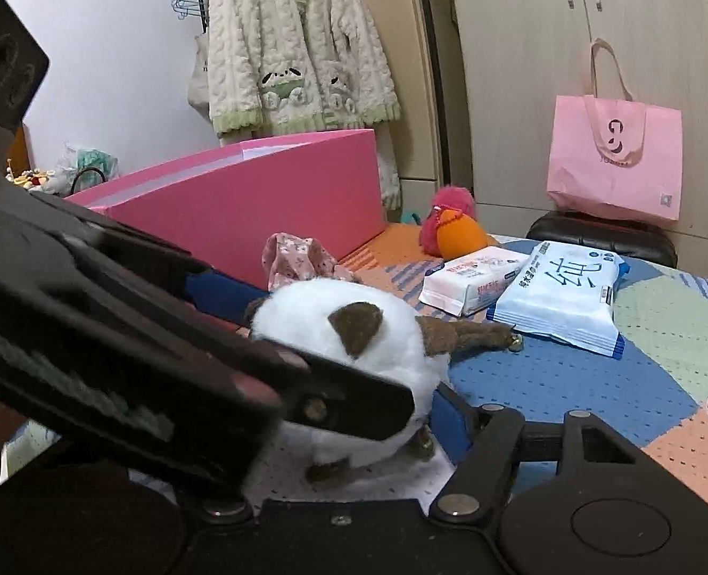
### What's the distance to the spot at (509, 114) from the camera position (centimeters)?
Roughly 89 centimeters.

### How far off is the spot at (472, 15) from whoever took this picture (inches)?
Roughly 32 inches.

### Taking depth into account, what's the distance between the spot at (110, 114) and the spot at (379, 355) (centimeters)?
Roughly 149 centimeters.

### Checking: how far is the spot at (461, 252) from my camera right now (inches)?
Roughly 12 inches.

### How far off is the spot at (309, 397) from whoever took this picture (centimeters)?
Roughly 9 centimeters.

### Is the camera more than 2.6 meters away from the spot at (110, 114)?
Nope.

